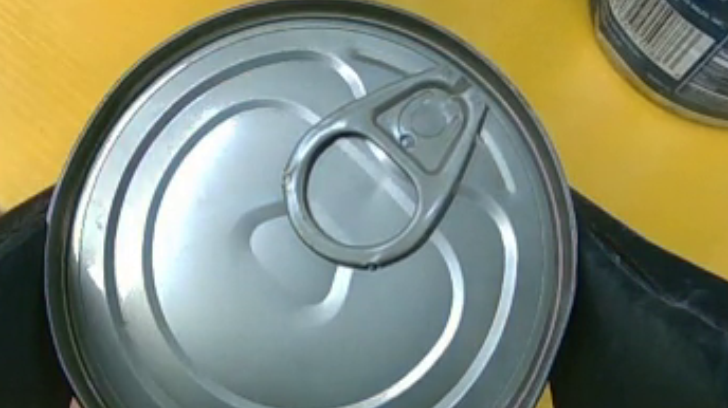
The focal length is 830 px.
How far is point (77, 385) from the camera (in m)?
0.105
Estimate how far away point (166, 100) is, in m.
0.115
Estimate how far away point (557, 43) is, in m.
0.258
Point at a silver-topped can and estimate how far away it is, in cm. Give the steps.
Position in the image: (312, 263)
Endpoints: (74, 149), (544, 384)
Apparent span = sqrt((544 - 74)**2 + (384 - 149)**2) = 525 px
Actual span ~ 7.0 cm
Depth = focal length * actual span / apparent span = 830 * 7.0 / 525 = 11.1 cm
